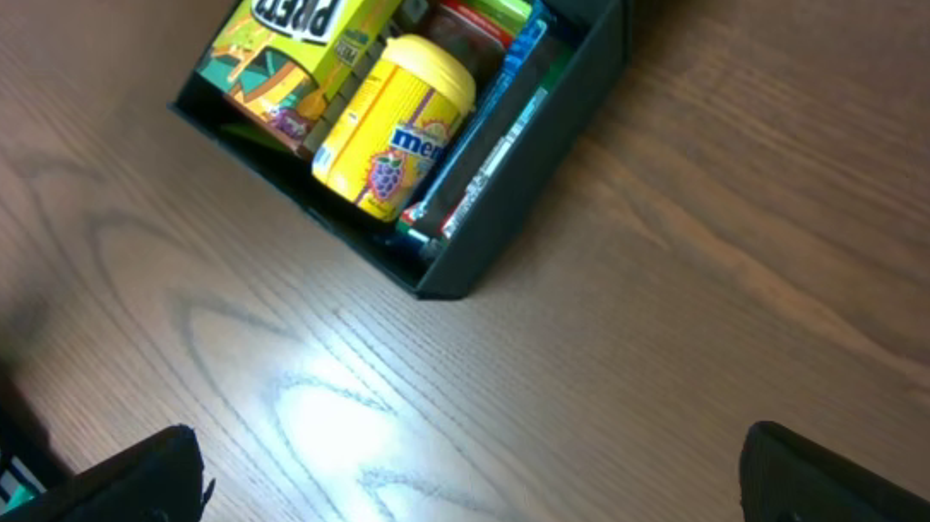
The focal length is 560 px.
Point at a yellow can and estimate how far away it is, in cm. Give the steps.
Position in the image: (389, 137)
Opposite edges: (349, 199), (445, 53)
Span in the image = √((445 − 349)² + (199 − 53)²) = 175 px
Physical span ≈ 9.1 cm
Depth = focal length × physical span / span in the image = 560 × 9.1 / 175 = 29.1 cm
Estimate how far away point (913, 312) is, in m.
0.284
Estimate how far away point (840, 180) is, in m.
0.298
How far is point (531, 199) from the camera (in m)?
0.338
